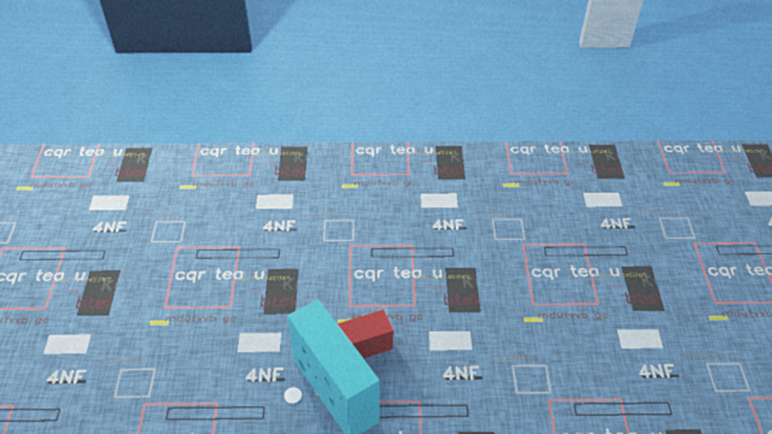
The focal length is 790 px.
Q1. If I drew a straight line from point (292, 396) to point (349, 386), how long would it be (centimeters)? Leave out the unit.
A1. 13.8

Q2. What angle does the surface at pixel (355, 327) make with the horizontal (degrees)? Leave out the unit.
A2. 0

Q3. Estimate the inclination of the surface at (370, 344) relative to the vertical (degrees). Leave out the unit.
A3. 1

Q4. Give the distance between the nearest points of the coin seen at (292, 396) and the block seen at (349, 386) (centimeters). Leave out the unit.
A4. 1.6

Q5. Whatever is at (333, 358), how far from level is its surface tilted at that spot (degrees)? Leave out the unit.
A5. 0

